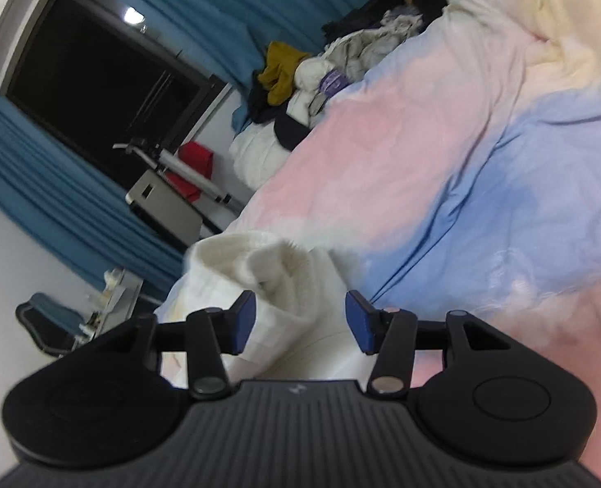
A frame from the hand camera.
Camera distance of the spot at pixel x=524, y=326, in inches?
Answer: 7.0 inches
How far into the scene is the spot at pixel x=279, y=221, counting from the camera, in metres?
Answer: 0.475 metres
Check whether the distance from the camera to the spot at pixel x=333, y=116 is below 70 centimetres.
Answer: yep
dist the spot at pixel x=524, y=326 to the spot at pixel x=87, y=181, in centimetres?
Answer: 222.4 centimetres
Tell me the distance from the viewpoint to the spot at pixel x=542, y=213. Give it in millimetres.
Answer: 200 millimetres
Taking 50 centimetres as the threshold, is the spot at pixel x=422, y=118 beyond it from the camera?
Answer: nope
